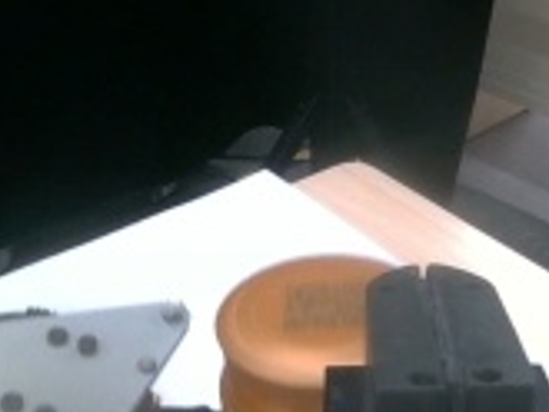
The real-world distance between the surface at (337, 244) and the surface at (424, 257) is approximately 2.8 in.
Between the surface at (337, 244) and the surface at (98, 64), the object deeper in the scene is the surface at (98, 64).
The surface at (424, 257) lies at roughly 21.9 in from the camera.
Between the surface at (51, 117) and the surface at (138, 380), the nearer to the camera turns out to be the surface at (138, 380).
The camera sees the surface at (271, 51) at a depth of 47.0 in.
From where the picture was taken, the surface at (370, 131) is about 53.4 in away.
